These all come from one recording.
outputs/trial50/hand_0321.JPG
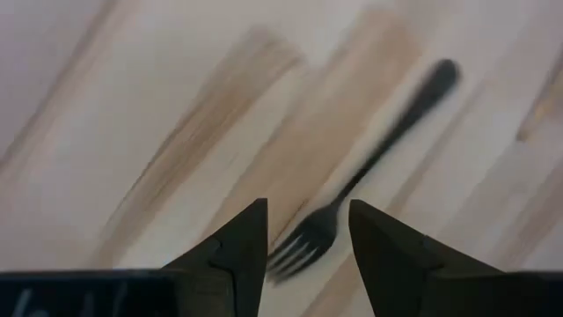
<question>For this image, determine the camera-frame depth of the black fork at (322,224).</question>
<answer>Roughly 16.9 cm</answer>
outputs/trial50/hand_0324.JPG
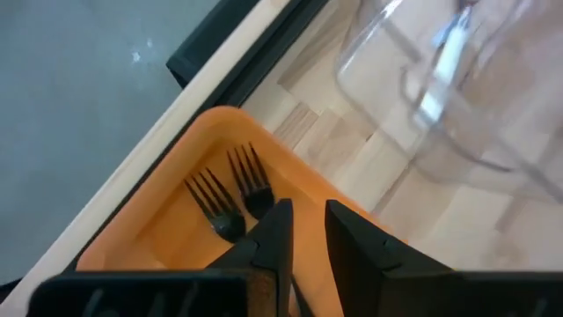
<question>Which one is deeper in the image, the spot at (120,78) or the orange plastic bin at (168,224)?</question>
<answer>The spot at (120,78)</answer>
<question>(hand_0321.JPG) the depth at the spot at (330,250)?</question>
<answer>Roughly 17.4 cm</answer>
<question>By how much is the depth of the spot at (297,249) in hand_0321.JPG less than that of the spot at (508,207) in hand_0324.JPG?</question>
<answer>7.2 cm</answer>
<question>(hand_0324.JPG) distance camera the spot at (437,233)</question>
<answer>Roughly 23.3 cm</answer>
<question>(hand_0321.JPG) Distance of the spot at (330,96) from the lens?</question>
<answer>Roughly 15.5 cm</answer>
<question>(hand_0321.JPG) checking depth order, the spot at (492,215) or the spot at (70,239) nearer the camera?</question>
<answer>The spot at (70,239)</answer>
